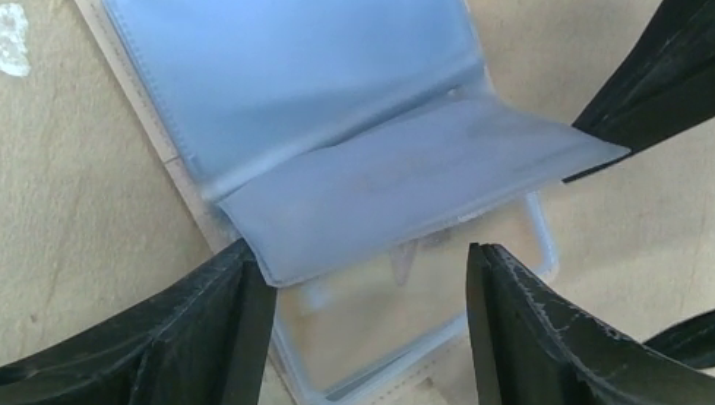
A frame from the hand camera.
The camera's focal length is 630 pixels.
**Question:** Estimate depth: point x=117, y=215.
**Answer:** The camera is 17.4 cm from point x=117, y=215.

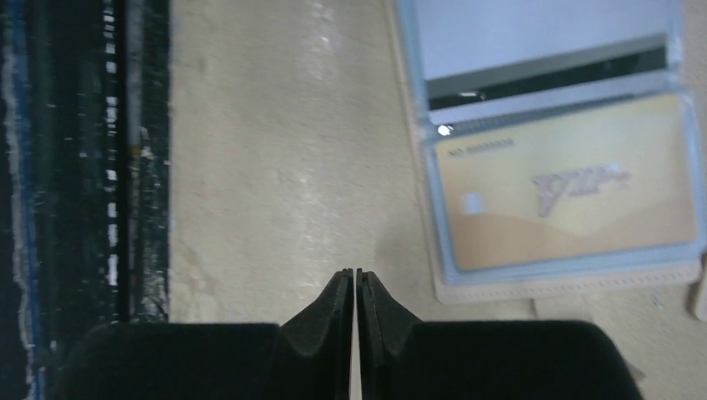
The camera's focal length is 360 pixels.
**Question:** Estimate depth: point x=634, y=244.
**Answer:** The camera is 14.7 cm from point x=634, y=244.

